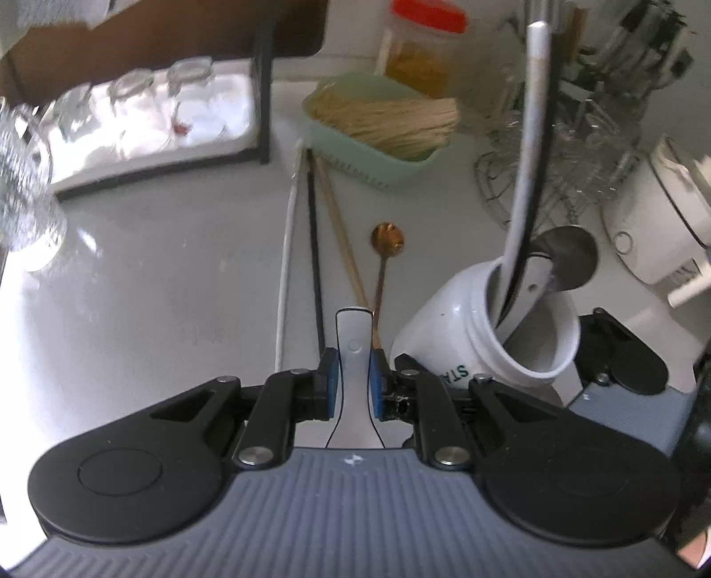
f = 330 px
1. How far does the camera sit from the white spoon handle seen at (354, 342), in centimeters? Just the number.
14.2
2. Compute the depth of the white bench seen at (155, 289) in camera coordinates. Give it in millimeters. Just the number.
243
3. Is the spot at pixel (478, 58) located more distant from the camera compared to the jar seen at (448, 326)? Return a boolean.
True
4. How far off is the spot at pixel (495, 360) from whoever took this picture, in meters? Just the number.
0.143
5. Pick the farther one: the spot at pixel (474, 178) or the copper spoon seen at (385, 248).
spot at pixel (474, 178)
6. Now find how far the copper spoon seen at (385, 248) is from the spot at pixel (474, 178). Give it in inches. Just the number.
6.9
